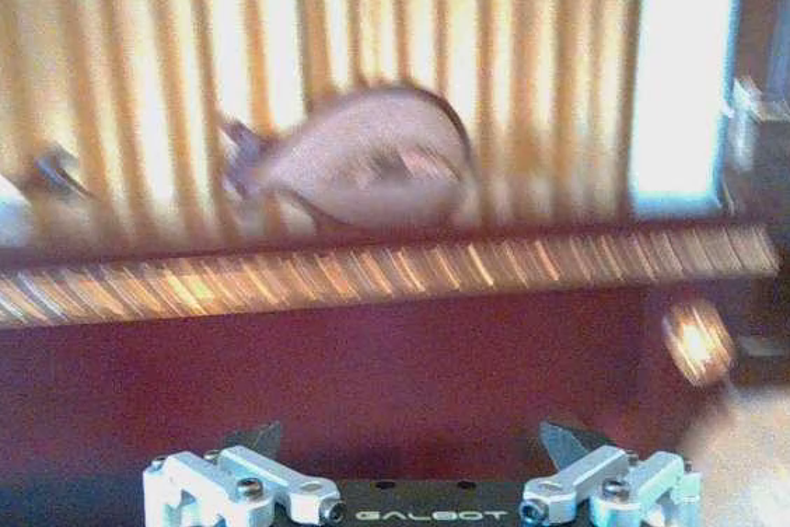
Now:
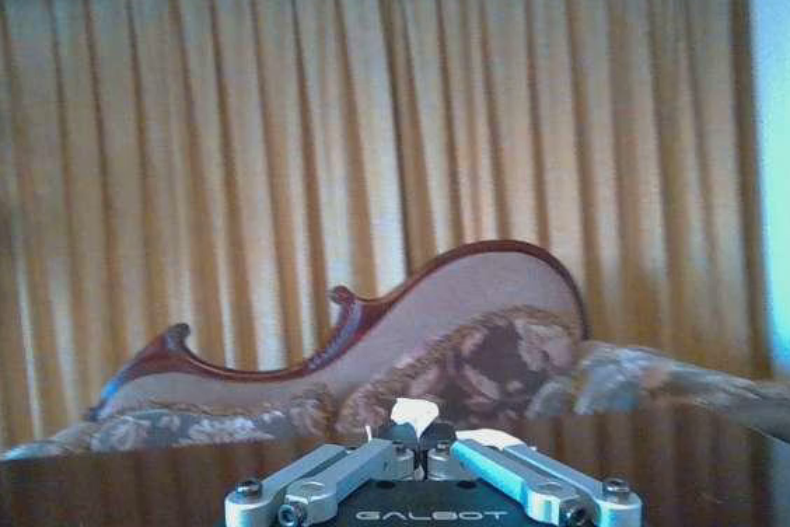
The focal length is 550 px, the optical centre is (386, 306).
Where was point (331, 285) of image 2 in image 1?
[231, 130]
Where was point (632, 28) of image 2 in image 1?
out of view
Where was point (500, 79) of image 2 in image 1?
out of view
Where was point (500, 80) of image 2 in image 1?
out of view
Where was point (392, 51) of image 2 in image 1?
out of view
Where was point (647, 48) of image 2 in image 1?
out of view
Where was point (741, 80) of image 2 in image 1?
out of view
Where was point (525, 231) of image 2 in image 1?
[429, 88]
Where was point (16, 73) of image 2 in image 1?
out of view
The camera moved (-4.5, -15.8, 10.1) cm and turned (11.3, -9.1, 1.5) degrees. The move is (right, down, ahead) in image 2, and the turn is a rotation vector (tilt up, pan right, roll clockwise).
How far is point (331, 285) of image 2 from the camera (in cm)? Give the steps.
Match in image 1: (231, 130)
Lens distortion: small
Corrected for the turn = (231, 130) rotated by (-11.3, 9.1, -1.5) degrees = (324, 250)
Shift in y = 250 - 285 = -35 px
Pixels from centre = 250 - 306 = -56 px
Depth = (focal length * move down - pixels from centre * move ahead) / shift = (550 * (-15.8) - (-56) * 10.1) / (-35) = (-8690 - (-565.6)) / (-35) = -8124.4 / (-35) = 232.1 cm
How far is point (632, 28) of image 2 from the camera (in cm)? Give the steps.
Match in image 1: out of view, so can't triangulate
Depth by eye: about 233.8 cm
